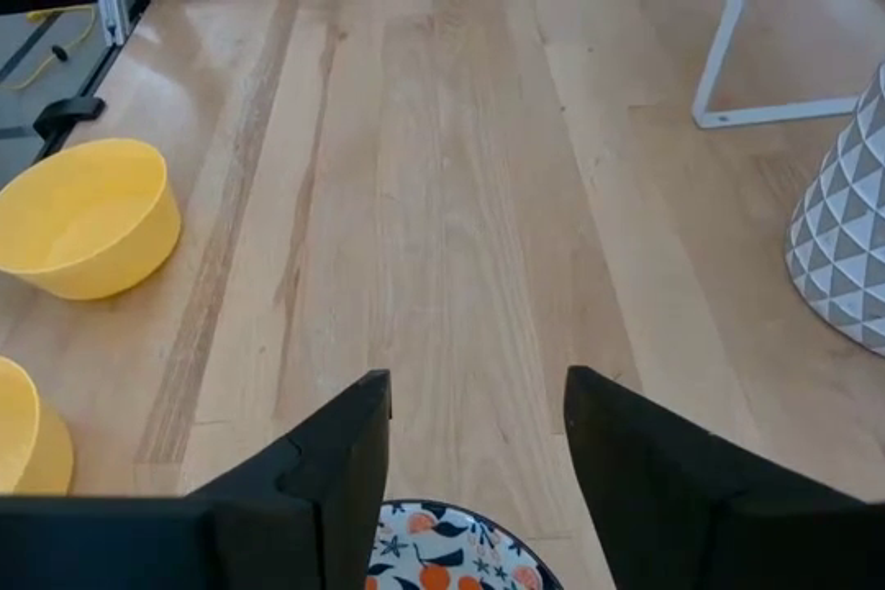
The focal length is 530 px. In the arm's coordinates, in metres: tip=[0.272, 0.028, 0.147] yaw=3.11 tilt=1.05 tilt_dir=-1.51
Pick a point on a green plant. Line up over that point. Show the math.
Green plant: at (879, 246)
Going straight down, the gripper lands at: (494, 524)
Gap right in the picture ≈ 0.174 m
Gap up in the picture ≈ 0.107 m
Picture right, in the arm's axes = (cos(yaw), sin(yaw)) = (cos(3.11), sin(3.11)) = (-1.000, 0.032)
Picture up, in the arm's axes = (-sin(yaw), cos(yaw)) = (-0.032, -1.000)
Move = gap right × picture right + gap up × picture up = 0.174 × (-1.000, 0.032) + 0.107 × (-0.032, -1.000) = (-0.177, -0.101) m
Goal = tip + move = (0.272, 0.028) + (-0.177, -0.101) = (0.095, -0.073) m
Length of the move = √((-0.177)² + (-0.101)²) = 0.204 m
Lined up before moving (within 0.02 m)? 0.204 ≥ 0.02, so no
